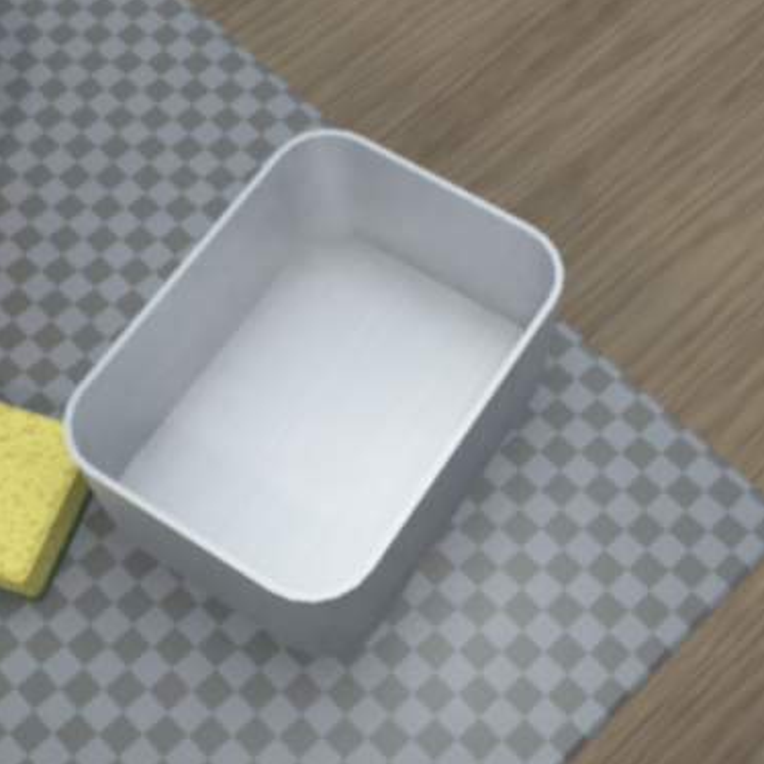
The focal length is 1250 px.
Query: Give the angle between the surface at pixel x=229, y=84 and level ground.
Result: 0 degrees.
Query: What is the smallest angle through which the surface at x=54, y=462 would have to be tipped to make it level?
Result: 0 degrees.
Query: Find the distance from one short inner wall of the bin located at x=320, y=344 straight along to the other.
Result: 14.1 centimetres.
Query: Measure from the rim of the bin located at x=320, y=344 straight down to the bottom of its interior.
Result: 6.2 centimetres.
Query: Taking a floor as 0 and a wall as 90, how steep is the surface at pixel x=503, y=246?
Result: 90 degrees.
